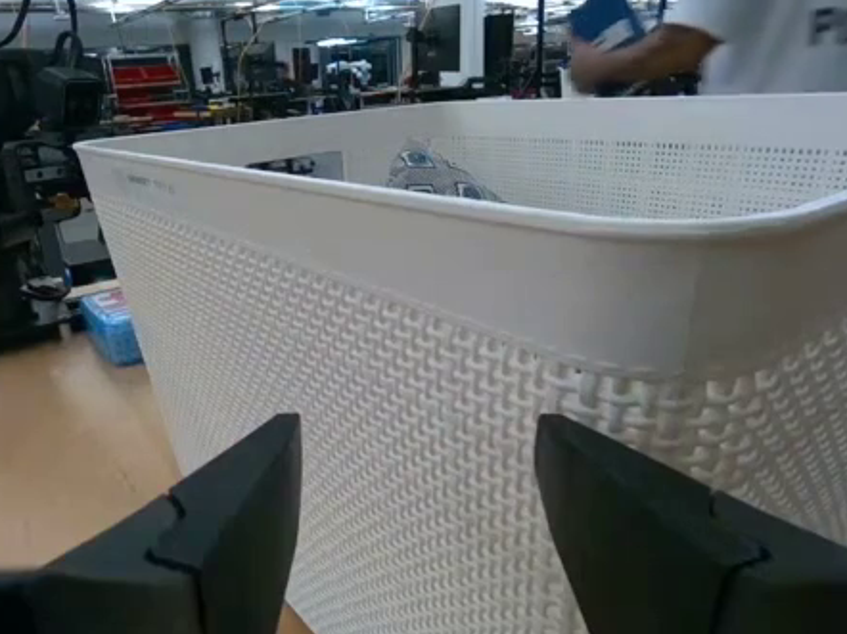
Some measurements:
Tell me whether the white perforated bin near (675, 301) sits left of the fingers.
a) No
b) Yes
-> a) No
